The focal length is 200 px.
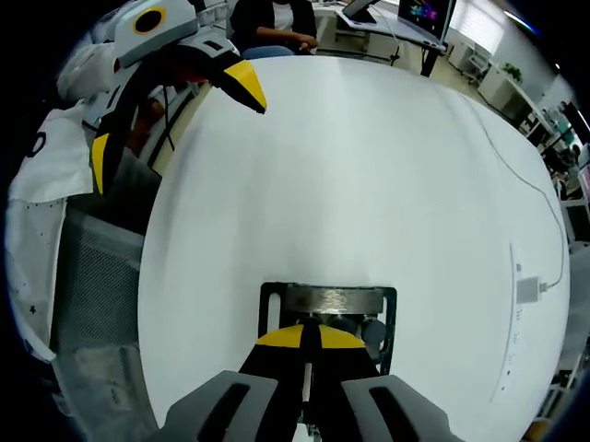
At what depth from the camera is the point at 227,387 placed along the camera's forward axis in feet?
0.160

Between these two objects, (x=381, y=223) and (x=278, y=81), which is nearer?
(x=381, y=223)

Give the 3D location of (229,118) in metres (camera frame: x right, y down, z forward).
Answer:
(-0.119, -0.186, 0.258)

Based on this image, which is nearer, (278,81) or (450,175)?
(450,175)

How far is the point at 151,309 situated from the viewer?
0.181 m

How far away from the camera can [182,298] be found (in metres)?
0.186

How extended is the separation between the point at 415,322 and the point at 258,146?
28.7 cm

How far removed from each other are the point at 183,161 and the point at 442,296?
391mm

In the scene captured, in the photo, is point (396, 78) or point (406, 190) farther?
point (396, 78)

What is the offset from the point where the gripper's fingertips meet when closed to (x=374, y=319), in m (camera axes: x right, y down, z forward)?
(0.047, -0.001, -0.001)

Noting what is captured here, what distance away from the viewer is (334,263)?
0.195 m

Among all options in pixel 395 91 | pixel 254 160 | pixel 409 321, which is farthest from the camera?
pixel 395 91

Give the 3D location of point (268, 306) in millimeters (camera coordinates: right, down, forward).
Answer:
(-34, 70, 181)

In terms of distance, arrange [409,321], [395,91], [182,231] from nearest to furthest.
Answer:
[409,321]
[182,231]
[395,91]

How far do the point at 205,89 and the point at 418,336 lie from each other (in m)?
2.211

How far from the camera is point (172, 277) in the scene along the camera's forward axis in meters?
0.192

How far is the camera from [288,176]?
0.223m

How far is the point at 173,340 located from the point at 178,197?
183 mm

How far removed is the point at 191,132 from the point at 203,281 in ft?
0.799

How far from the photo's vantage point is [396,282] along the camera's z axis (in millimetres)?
187

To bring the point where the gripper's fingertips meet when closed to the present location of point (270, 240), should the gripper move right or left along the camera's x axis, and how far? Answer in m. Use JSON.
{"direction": "left", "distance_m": 0.038}

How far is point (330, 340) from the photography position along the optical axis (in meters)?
0.092

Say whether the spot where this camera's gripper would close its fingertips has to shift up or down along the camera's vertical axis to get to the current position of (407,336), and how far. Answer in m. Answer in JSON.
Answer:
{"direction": "down", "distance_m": 0.050}

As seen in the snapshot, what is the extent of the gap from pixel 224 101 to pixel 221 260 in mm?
283

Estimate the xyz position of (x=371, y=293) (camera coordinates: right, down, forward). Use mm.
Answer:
(54, 47, 146)

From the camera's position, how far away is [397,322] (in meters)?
0.176

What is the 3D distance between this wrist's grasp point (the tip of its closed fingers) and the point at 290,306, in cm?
2.0
